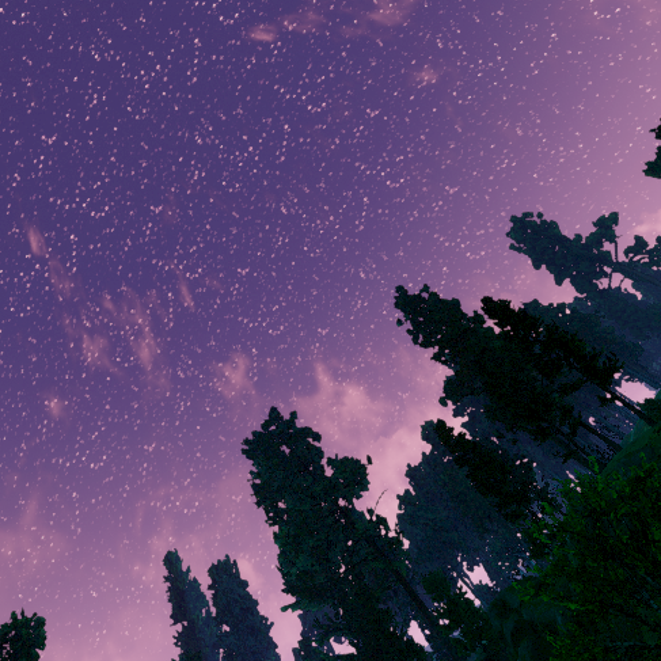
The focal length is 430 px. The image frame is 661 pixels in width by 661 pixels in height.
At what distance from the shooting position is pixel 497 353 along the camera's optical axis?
61622mm

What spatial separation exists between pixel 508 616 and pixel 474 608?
21.4 metres

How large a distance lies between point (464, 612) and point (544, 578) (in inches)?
2066

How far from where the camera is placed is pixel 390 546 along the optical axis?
68977 millimetres

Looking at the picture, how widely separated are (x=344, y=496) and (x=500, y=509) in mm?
38921

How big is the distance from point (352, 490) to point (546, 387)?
116 ft

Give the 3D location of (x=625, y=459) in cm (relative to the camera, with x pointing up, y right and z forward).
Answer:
(-874, 1977, 3157)

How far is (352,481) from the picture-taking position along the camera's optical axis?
3052 inches

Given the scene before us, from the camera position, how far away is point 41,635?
73.5 metres

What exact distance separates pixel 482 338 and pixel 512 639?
115 feet

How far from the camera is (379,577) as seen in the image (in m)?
79.2

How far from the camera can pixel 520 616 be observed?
41559 millimetres

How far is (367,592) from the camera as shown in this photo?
69.9 metres

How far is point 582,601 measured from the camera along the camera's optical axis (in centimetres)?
1296

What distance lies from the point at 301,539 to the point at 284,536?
7964mm

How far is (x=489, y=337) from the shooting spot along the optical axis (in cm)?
6388

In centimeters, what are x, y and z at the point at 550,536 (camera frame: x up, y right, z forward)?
(-2412, 2535, 5374)

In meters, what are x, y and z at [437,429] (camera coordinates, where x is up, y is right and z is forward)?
(-11.66, 12.32, 52.69)
